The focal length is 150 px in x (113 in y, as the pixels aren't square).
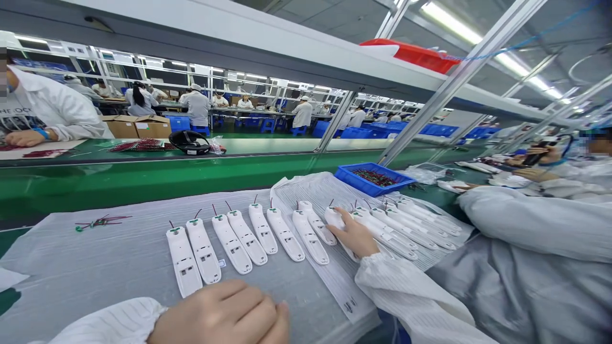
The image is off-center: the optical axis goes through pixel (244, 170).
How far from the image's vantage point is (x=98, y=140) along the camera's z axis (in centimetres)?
81.2

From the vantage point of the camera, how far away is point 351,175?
0.561m

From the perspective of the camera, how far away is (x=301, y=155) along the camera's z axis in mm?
953

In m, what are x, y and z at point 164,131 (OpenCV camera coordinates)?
(-0.882, -0.564, 1.664)

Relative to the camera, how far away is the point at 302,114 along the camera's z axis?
395.6 centimetres

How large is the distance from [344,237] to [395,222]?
23.0 cm

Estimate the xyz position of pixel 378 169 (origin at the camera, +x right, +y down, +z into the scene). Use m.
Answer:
(0.595, -0.002, 0.668)

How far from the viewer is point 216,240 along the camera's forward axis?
1.055 feet

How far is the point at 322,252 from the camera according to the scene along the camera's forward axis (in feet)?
1.016

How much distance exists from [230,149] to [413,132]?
414.9cm

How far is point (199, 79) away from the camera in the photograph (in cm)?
318.0

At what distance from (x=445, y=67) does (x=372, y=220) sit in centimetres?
70.8

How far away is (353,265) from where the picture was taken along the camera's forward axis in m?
0.294

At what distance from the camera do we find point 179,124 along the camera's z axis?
254.1cm

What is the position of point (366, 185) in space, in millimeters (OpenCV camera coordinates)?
(424, 73, 526)
